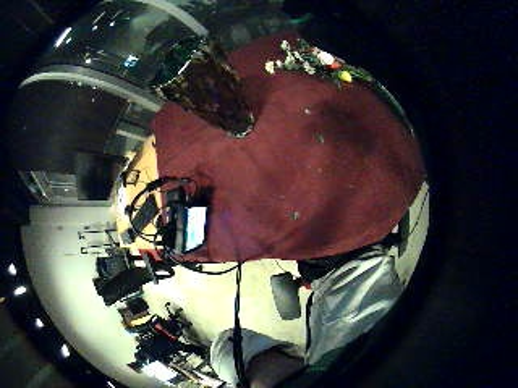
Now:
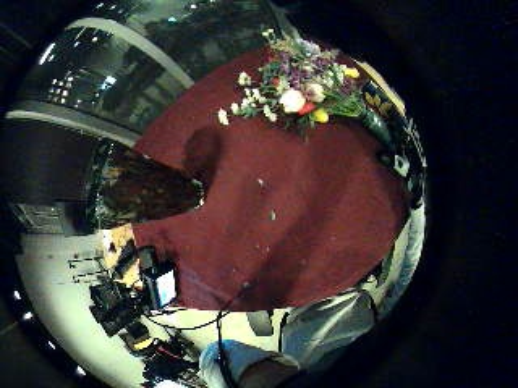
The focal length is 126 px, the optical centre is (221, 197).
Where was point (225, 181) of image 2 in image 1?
[273, 112]
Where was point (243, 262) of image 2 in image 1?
[292, 188]
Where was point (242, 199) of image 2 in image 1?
[290, 126]
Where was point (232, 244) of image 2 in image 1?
[280, 169]
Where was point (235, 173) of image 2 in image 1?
[282, 106]
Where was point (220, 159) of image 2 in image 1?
[267, 96]
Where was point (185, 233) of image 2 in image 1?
[225, 164]
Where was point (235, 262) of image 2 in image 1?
[283, 188]
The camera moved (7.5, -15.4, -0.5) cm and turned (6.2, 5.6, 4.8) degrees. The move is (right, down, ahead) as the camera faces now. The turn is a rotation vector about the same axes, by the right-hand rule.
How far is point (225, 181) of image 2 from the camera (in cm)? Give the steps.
Same point in image 1: (273, 112)
Lens distortion: too large to triangulate
Depth by eye ≈ 29.9 cm
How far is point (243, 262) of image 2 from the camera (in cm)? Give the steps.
Same point in image 1: (292, 188)
Lens distortion: too large to triangulate
Depth by eye ≈ 26.8 cm
